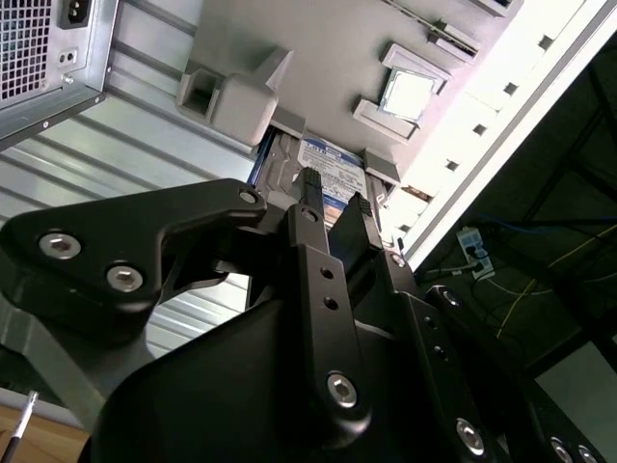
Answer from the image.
<question>What is the depth value of the processor chip at (410, 94)?</question>
<answer>30.9 cm</answer>
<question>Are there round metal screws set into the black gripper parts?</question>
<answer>Yes, several silver screws are set into the black parts.</answer>
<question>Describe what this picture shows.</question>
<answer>A black robot gripper reaches over a grey plastic fixture with a labelled component in it, with ridged metal, a perforated metal unit and dark cabling around.</answer>
<question>What distance separates the point at (258, 69) from the processor chip at (410, 94)?</question>
<answer>14.2 cm</answer>
<question>Who is nearer to the camera, the point at (169, 22) or the point at (258, 69)?</question>
<answer>The point at (258, 69)</answer>
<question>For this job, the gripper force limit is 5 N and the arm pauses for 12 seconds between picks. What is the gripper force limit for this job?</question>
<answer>The gripper force limit is 5 N.</answer>
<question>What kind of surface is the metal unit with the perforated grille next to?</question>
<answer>It is next to a ridged, silver-coloured metal surface.</answer>
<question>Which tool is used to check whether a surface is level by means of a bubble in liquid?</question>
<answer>A spirit level is used for that.</answer>
